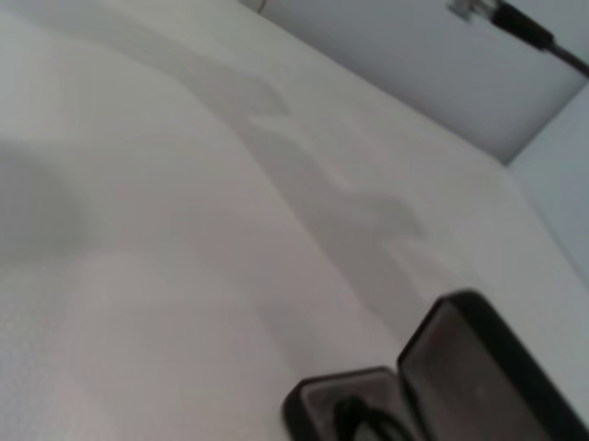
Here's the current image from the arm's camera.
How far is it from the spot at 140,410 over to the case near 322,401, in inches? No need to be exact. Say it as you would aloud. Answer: Three inches.
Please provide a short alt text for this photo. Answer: A blurry view of a pale surface with shadows across it and a dark object at the lower right.
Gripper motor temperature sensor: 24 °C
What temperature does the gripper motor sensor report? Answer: The gripper motor sensor reports 24 °C.
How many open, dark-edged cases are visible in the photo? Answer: There is one open, dark-edged case.
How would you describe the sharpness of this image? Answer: Blurry and soft.
